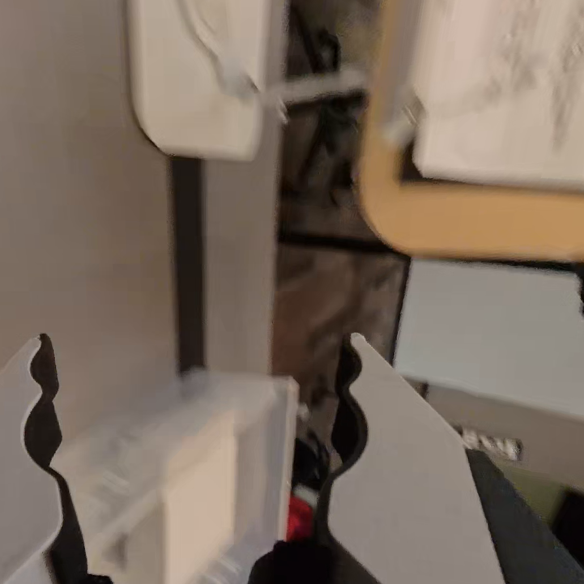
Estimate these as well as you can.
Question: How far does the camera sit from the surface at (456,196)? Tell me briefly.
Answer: The surface at (456,196) sits about 33cm away.

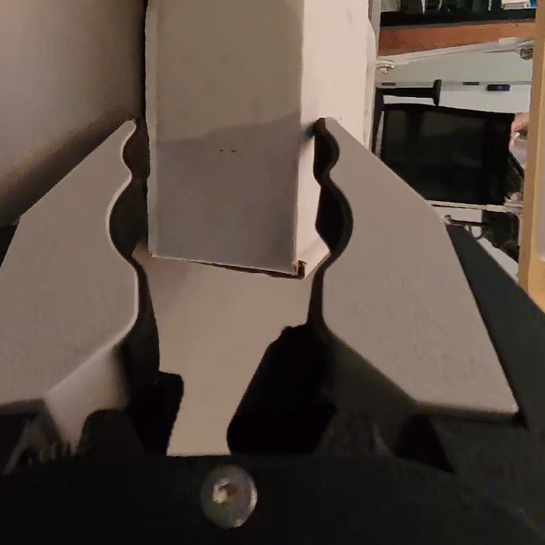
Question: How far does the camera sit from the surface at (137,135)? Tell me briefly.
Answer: The surface at (137,135) sits about 11cm away.

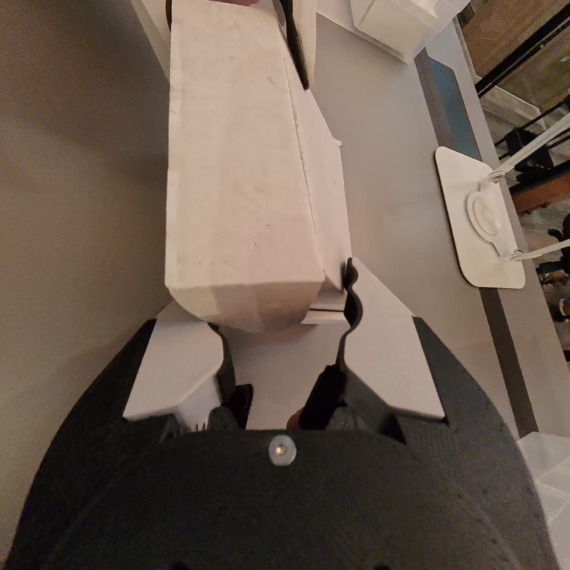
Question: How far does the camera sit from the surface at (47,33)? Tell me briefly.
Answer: The surface at (47,33) sits about 19cm away.

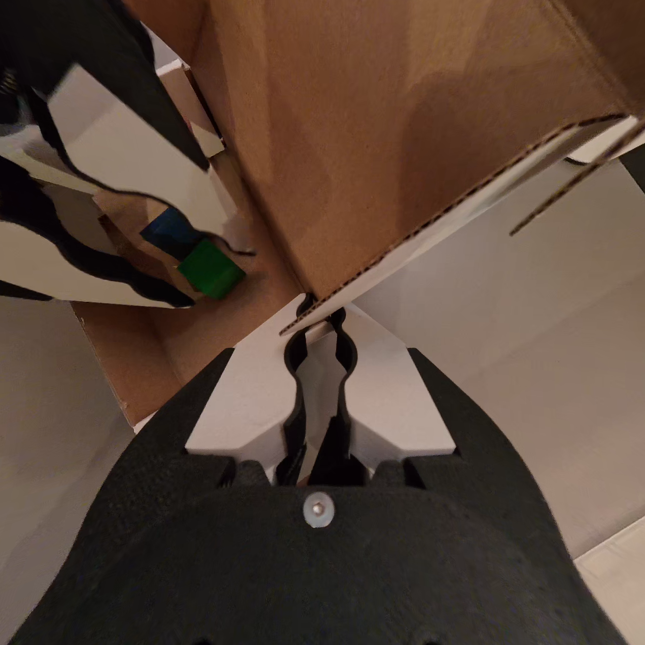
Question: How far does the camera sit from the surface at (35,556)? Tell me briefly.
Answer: The surface at (35,556) sits about 17cm away.

